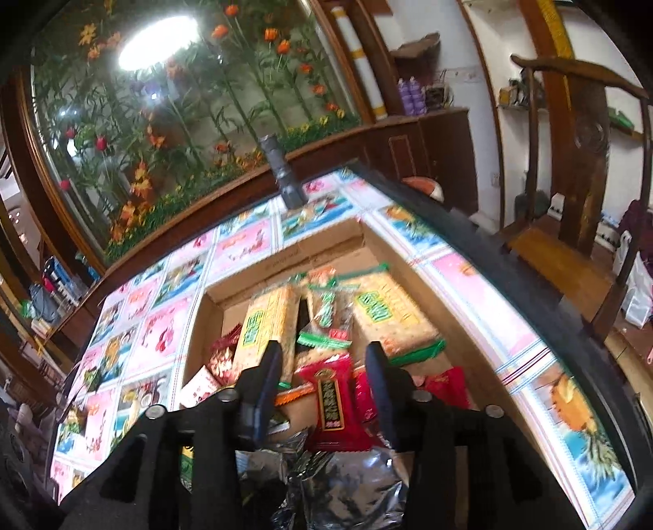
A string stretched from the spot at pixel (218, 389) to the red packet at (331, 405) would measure 10 centimetres.
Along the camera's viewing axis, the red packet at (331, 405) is 12 centimetres out.
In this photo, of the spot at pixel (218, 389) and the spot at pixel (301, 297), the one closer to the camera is the spot at pixel (218, 389).
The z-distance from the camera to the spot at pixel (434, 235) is 27 centimetres.
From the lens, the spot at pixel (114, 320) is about 44 centimetres away.
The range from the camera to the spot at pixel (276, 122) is 117 centimetres.
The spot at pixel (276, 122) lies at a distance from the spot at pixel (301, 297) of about 127 centimetres.
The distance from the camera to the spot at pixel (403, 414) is 7 centimetres.
